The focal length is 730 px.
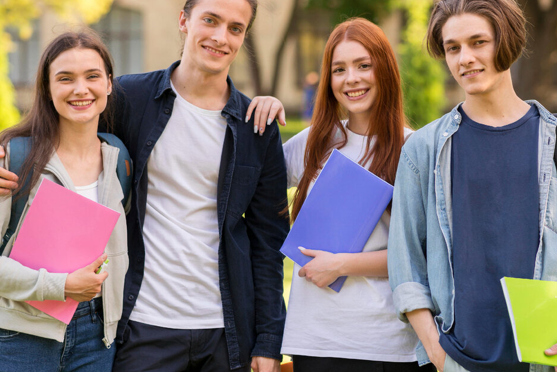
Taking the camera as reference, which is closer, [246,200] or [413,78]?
[246,200]

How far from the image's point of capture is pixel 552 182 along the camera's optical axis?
7.32 feet

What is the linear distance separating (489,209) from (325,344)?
0.79m

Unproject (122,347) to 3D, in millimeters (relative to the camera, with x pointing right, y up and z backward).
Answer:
(-550, -572, -2573)

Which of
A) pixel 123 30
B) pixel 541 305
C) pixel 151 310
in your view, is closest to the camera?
pixel 541 305

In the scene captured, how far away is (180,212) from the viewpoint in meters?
2.68

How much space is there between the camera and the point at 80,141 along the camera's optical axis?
2.52m

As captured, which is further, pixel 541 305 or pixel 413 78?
pixel 413 78

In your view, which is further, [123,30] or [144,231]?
[123,30]

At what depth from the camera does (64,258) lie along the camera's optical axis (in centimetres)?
235

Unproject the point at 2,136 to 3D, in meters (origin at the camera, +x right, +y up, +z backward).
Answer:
(-0.92, 0.16, -2.44)

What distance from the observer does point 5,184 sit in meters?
2.28

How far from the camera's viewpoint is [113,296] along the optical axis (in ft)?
8.17

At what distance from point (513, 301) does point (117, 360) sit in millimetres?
1374

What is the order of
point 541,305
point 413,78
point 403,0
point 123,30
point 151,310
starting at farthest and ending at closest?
point 123,30 → point 403,0 → point 413,78 → point 151,310 → point 541,305

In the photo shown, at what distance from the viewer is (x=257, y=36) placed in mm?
29139

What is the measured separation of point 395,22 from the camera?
29.3 meters

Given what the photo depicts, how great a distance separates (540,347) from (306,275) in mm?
865

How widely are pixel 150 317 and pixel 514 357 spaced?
1244 millimetres

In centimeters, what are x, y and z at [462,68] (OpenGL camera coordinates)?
(58, 37, -230)

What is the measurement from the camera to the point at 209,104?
9.24 ft

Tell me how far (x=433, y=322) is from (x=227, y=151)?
3.23 ft

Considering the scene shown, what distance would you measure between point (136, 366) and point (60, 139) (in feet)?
2.73
